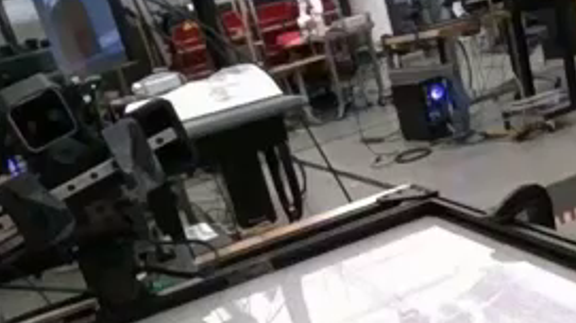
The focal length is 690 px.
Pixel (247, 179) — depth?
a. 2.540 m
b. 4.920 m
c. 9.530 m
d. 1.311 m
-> d
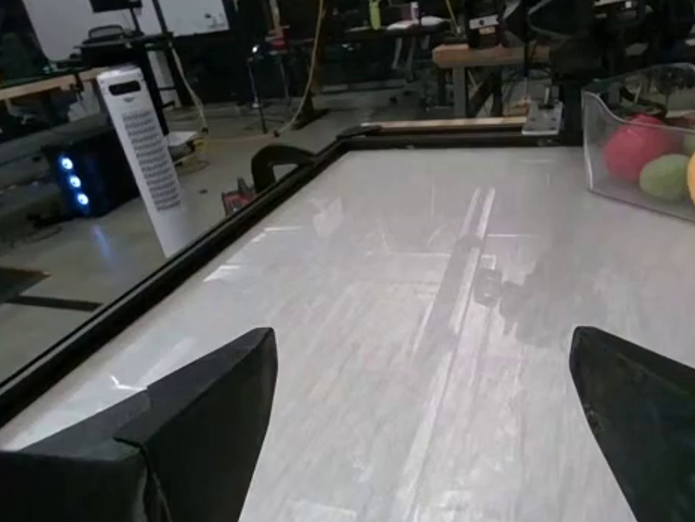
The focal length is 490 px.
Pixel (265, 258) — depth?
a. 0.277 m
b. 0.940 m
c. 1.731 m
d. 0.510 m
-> d
